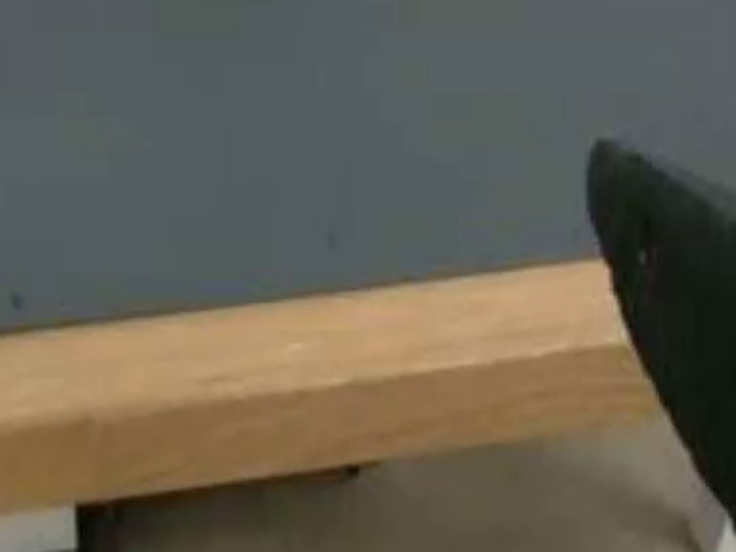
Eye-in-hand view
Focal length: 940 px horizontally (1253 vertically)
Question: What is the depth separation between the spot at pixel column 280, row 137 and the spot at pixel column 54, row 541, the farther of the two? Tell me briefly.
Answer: About 31.5 inches.

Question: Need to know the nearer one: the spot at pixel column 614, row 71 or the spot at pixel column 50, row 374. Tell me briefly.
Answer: The spot at pixel column 50, row 374.

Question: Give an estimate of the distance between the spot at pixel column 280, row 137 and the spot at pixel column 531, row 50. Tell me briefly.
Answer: 4.5 inches

